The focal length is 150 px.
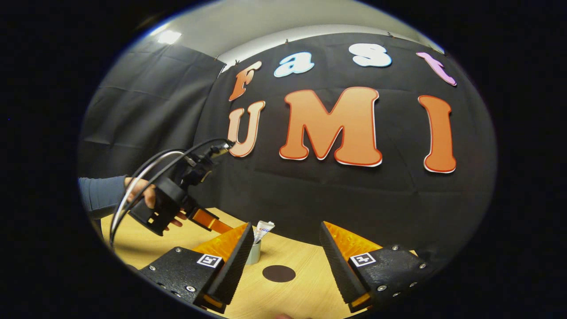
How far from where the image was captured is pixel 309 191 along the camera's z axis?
46.3cm

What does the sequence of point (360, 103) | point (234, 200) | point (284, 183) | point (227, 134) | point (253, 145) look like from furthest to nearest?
point (227, 134) > point (234, 200) > point (253, 145) > point (284, 183) > point (360, 103)

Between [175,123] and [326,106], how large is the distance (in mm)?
905

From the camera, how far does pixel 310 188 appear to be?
0.461 m

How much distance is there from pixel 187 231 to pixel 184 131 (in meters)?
0.728

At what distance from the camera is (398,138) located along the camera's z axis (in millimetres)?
307

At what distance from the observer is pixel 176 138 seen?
2.338ft

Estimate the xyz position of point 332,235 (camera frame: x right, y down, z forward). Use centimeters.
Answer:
(4.3, 7.4, 11.1)

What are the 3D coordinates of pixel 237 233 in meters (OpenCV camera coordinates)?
(-0.048, 0.076, 0.118)

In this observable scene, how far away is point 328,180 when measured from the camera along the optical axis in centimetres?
42.9

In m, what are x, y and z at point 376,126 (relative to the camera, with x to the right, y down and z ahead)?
(0.264, -0.125, 0.344)

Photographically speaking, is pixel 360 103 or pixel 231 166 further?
pixel 231 166

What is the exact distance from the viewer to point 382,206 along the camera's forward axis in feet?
1.096

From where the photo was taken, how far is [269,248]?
0.423 m

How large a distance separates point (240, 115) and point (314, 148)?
1.564 ft

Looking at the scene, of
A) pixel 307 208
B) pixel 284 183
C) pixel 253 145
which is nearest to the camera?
pixel 307 208

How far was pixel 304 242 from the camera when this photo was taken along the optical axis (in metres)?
0.476

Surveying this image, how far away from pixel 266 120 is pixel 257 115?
0.074 meters

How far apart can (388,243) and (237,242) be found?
0.493 meters

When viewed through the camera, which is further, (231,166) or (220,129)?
(220,129)

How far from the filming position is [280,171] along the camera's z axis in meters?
0.526

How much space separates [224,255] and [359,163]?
0.400 metres

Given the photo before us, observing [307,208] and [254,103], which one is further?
[254,103]
